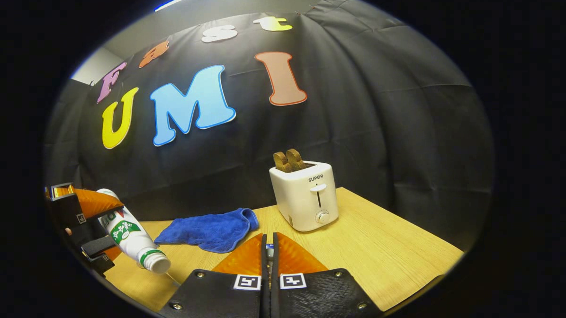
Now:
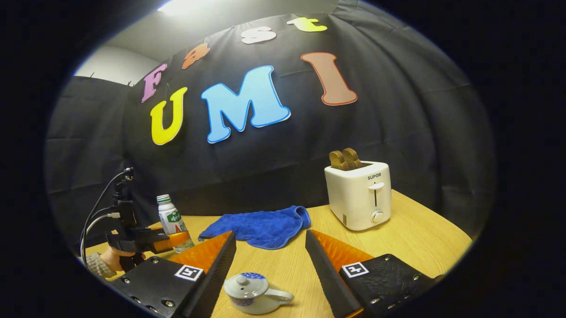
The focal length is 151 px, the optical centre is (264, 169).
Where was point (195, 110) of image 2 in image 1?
[144, 112]
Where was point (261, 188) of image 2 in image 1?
[207, 191]
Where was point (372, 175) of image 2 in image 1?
[313, 177]
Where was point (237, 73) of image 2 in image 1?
[188, 73]
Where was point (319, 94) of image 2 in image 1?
[268, 95]
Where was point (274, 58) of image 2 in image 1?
[227, 58]
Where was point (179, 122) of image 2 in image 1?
[127, 125]
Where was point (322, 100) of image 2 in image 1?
[269, 100]
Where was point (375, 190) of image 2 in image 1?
[317, 192]
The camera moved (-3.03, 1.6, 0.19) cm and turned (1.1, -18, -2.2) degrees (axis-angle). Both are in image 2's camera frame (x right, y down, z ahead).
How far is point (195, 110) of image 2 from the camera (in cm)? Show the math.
In image 1: (144, 112)
Lens distortion: too large to triangulate
Depth: about 60.9 cm
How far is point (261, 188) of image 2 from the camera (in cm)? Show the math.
In image 1: (207, 191)
Lens distortion: small
With the camera's turn undone = (207, 191) rotated by (-1.1, 18, 2.2) degrees = (256, 191)
Shift in x = 256 - 261 = -5 px, too small to triangulate
Depth: about 58.3 cm
